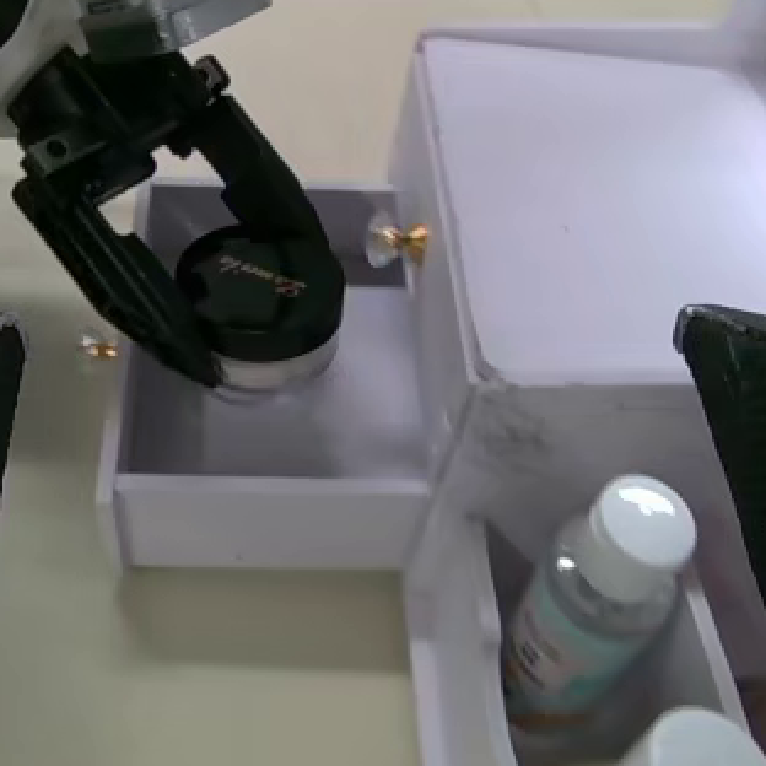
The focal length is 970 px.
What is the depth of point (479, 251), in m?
0.256
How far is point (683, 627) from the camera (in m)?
0.215
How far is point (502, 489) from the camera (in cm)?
26.1
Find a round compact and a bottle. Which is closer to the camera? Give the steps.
Round compact: pixel (266, 298), depth ≈ 29.4 cm
Bottle: pixel (605, 588), depth ≈ 22.0 cm
Compare the depths: 22.0 < 29.4
Closer to the camera: bottle
